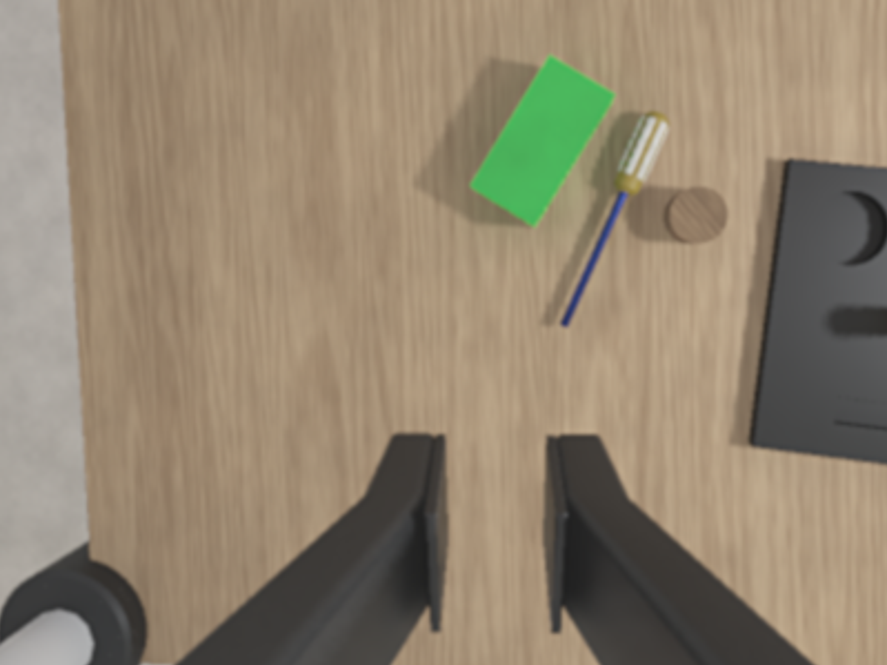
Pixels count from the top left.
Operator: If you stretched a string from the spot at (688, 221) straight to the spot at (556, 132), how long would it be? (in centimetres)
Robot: 8.8 cm
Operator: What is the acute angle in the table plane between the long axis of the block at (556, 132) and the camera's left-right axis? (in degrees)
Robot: 59°
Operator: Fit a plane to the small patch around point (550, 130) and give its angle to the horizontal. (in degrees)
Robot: 0°
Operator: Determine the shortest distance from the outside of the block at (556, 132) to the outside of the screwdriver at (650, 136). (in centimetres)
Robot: 1.9 cm
